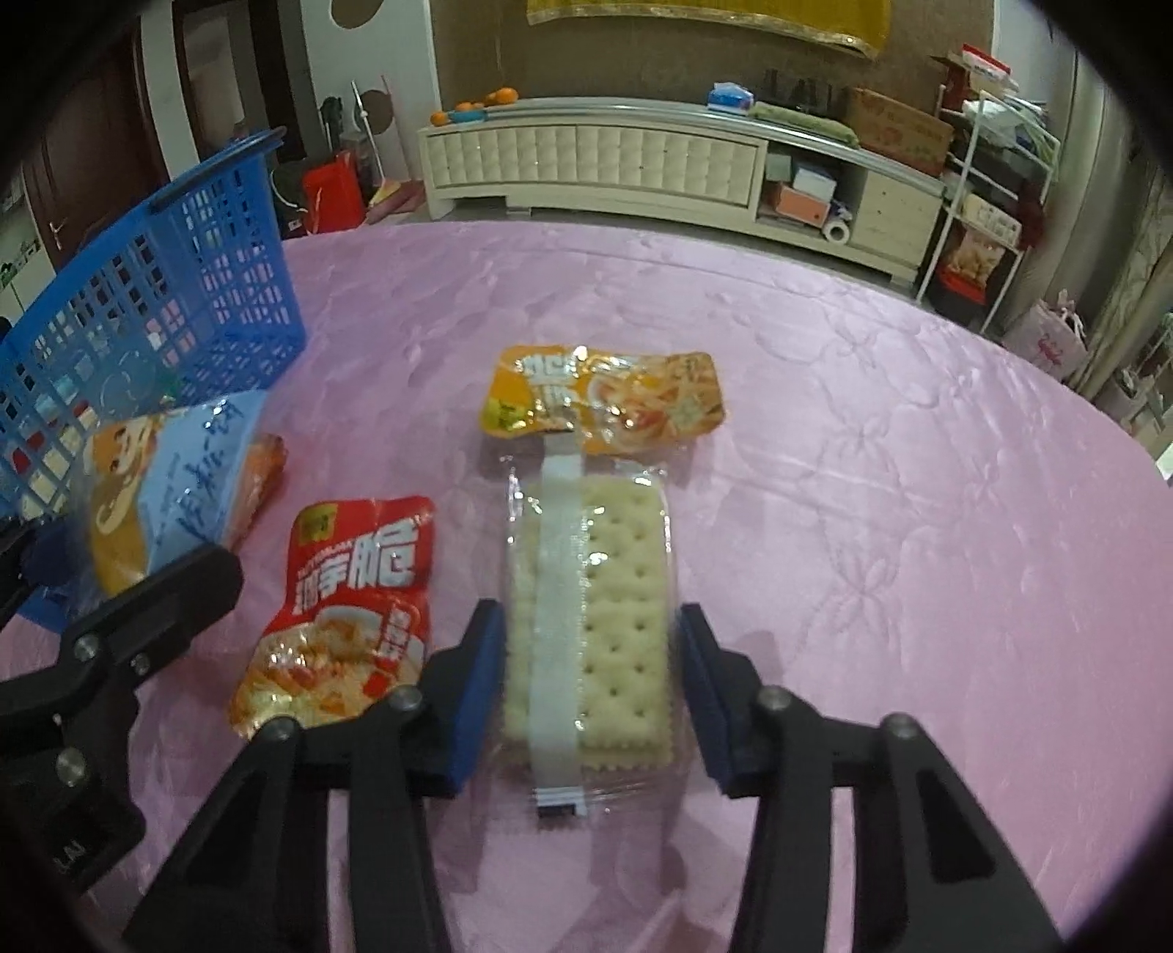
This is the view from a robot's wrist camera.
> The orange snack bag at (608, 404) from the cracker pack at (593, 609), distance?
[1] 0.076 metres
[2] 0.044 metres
1
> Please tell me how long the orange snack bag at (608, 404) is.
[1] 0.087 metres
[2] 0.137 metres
1
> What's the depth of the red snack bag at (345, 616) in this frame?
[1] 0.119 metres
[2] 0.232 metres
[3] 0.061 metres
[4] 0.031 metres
1
